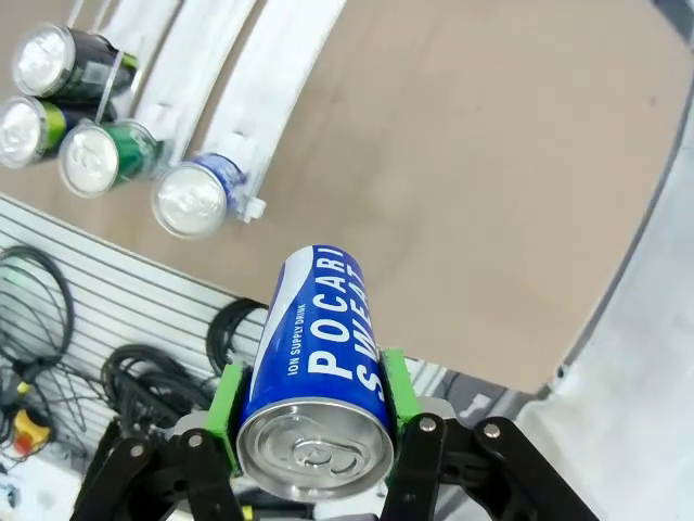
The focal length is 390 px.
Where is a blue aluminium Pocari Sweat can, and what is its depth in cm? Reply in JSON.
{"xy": [315, 442], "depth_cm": 10.8}
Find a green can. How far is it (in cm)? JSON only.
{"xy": [102, 156], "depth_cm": 22.7}
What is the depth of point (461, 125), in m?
0.383
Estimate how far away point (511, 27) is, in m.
0.347
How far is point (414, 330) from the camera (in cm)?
46.5
